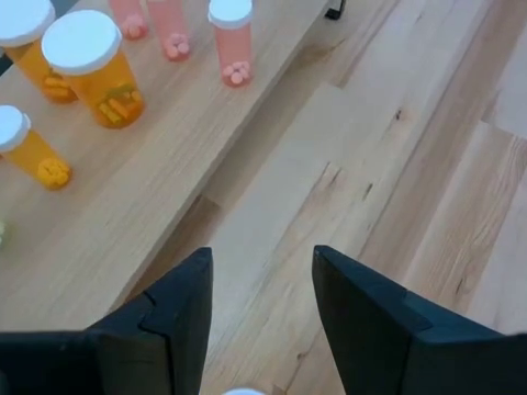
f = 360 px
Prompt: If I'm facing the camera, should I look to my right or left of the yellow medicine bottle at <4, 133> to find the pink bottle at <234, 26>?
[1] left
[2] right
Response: 1

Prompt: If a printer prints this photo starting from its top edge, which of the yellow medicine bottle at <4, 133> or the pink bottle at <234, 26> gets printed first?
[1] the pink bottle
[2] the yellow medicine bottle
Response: 1

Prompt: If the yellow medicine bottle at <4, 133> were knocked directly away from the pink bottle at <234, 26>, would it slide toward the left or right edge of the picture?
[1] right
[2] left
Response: 2

